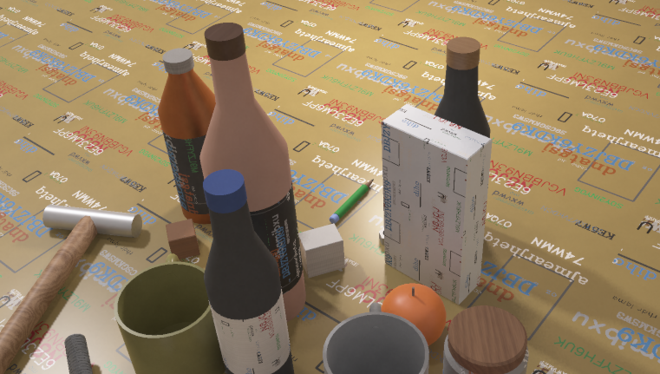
The front-to-back separation from the bottle @ [245, 291] back to the block @ [322, 250] is 0.187 m.
The mug @ [375, 353] and point [172, 114] differ in depth, and the closer of them is the mug @ [375, 353].
In the real scene, point [285, 255] and the block @ [322, 250] are separated by 0.083 m, point to point.
The segment joining point [152, 134] and the mug @ [375, 353] has a length of 0.506 m.
The jar @ [485, 351] sits 0.583 m from the camera.
